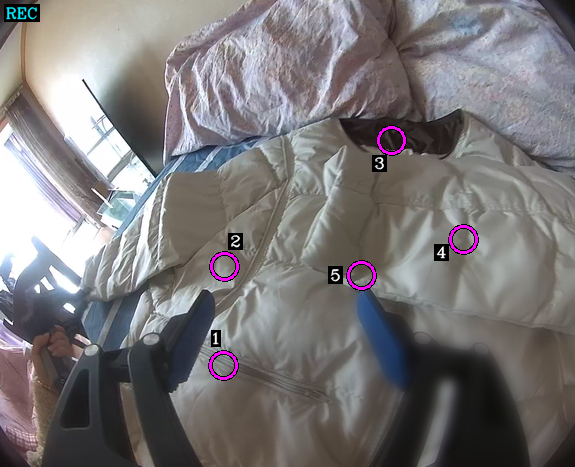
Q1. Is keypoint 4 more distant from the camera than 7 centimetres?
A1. yes

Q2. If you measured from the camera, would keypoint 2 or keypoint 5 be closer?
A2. Keypoint 5, it seems.

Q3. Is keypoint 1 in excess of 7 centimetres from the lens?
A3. yes

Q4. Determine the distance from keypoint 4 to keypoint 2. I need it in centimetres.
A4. Approximately 22.9 centimetres.

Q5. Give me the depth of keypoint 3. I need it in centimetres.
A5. It's roughly 27.2 centimetres from the lens.

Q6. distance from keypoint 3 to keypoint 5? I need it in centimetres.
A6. Around 20.6 centimetres, point to point.

